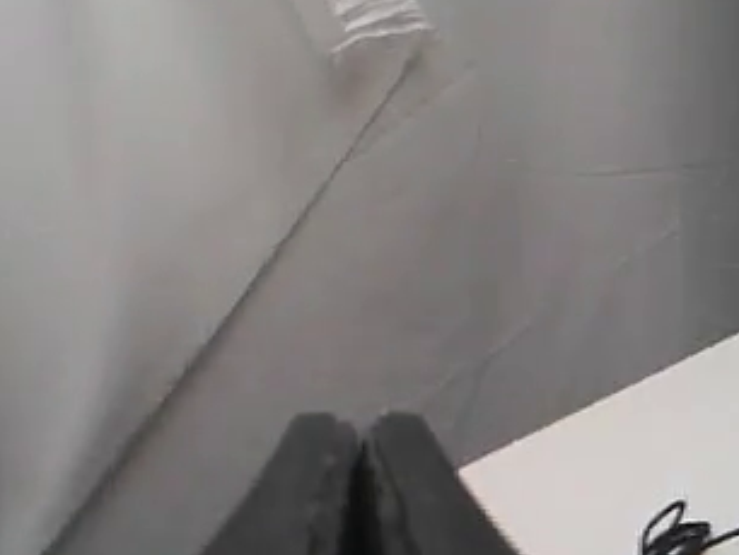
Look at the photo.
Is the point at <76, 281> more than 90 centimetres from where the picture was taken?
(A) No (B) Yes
(B) Yes

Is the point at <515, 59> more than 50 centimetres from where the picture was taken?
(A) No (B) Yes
(B) Yes

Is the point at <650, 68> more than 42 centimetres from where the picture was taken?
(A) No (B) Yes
(B) Yes

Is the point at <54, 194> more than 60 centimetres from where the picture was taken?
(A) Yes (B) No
(A) Yes

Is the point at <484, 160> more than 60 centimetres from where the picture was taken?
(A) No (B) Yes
(B) Yes

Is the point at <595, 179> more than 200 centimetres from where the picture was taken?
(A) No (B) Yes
(A) No

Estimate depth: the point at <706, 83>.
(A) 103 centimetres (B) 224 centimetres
(A) 103 centimetres

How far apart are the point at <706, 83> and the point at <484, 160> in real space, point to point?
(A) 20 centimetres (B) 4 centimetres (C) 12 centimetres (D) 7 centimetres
(A) 20 centimetres

